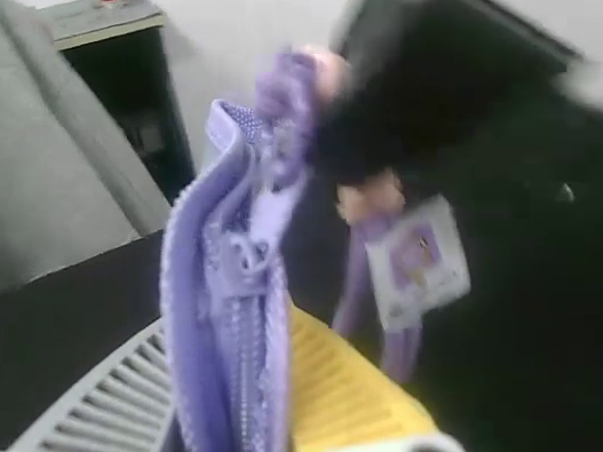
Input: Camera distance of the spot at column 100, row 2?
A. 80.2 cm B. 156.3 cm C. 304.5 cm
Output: B.
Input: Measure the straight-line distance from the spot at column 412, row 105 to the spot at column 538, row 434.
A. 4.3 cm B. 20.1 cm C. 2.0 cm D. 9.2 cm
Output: B.
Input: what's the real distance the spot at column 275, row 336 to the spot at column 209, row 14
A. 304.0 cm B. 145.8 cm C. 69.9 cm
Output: B.
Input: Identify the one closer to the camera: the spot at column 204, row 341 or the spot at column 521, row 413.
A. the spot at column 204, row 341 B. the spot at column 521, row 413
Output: A.
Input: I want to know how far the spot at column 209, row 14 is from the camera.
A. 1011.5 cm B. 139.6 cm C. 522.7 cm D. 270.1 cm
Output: B.
